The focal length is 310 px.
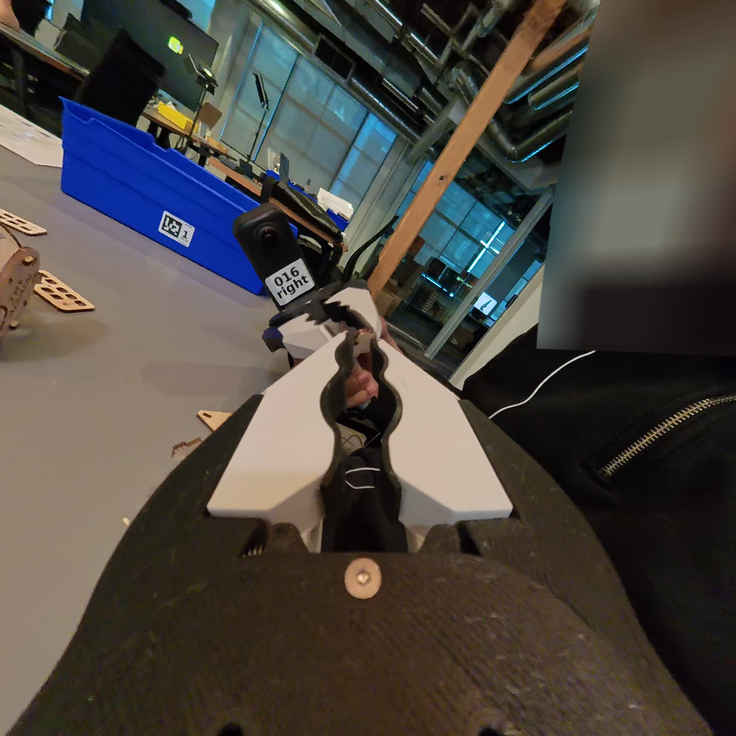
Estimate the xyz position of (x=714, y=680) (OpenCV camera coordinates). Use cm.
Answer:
(14.6, 13.2, 13.0)

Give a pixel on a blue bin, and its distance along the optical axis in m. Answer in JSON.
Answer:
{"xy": [139, 175], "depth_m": 0.393}

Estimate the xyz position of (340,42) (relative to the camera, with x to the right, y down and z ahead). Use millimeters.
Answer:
(-428, -5011, 4757)

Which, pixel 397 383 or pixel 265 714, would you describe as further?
pixel 397 383

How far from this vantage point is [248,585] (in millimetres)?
49

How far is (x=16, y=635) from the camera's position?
10.4 cm

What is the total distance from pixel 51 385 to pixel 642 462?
14.51 inches

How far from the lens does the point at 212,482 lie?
0.07 metres

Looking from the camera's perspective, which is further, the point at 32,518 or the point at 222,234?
the point at 222,234

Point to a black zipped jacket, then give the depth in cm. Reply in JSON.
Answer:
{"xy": [597, 438], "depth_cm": 22.7}

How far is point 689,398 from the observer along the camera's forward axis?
0.20 m

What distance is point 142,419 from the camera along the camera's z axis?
197mm

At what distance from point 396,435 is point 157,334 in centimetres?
27.8

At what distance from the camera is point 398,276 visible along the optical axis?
4.96 meters

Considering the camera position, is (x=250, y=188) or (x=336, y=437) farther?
(x=250, y=188)

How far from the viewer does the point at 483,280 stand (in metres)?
3.85

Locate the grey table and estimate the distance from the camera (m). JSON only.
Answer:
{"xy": [119, 358], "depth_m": 0.228}

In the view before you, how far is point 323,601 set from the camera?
0.156 ft

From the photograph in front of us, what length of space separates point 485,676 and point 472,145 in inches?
124.06

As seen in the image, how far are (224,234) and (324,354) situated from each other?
0.41 meters
